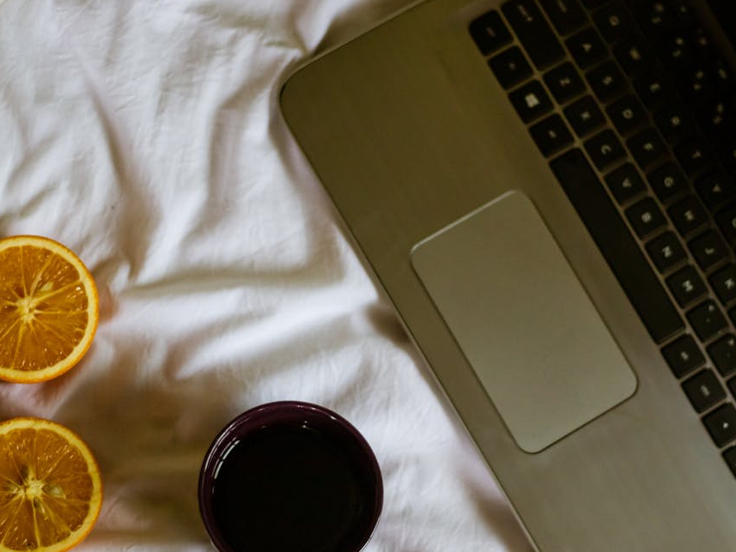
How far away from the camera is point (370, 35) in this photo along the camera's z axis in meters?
0.58

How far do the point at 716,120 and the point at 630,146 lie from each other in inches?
2.4

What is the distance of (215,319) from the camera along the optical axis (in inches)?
23.8

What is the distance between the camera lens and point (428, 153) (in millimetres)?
567

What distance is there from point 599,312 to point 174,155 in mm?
299

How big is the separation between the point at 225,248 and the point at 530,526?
269mm

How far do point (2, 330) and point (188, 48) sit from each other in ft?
0.73

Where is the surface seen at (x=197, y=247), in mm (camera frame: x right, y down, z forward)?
(-114, -19, 610)

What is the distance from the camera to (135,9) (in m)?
0.62

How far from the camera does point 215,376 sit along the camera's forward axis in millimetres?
601

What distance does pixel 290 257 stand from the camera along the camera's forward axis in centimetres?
61

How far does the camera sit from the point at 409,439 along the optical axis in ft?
1.98

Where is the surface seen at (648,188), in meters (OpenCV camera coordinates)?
(0.18, -0.05, 0.56)

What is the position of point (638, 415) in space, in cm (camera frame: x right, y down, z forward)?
(17, 9, 55)

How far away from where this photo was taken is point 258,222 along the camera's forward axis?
0.61 m

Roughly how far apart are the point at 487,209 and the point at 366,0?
18 centimetres

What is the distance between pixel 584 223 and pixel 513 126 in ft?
0.25

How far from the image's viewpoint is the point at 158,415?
1.96 feet
